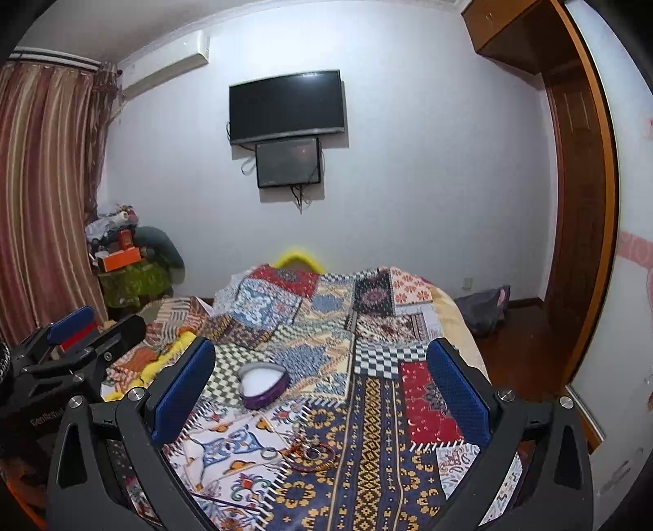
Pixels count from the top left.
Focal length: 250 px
closer to viewer the point at 474,203 vs the purple heart-shaped box @ 263,384:
The purple heart-shaped box @ 263,384
the point at 419,234 depth (from camera):
152.7 centimetres
distance between the point at 447,148 and the purple heart-shaped box @ 263,384:
163.4 centimetres
distant one of the point at 402,163, the point at 198,436:
The point at 402,163
distant one of the point at 331,338, the point at 447,148:
The point at 447,148
the point at 185,384 depth value:
8.2 centimetres
dist the point at 402,163 to the point at 198,436:
159.8 centimetres
